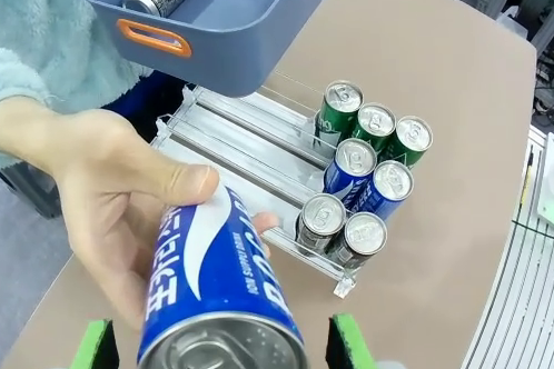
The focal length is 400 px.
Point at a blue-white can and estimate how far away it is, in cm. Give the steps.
Pixel: (348, 171)
Endpoints: (331, 162), (368, 180)
Size in the image = sqrt((368 - 331)^2 + (180 - 162)^2) = 41 px
Physical size ≈ 5.0 cm
Distance = focal length * physical size / size in the image = 400 * 5.0 / 41 = 48.8 cm
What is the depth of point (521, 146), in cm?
61.0
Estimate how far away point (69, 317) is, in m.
0.55
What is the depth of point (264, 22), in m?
0.30
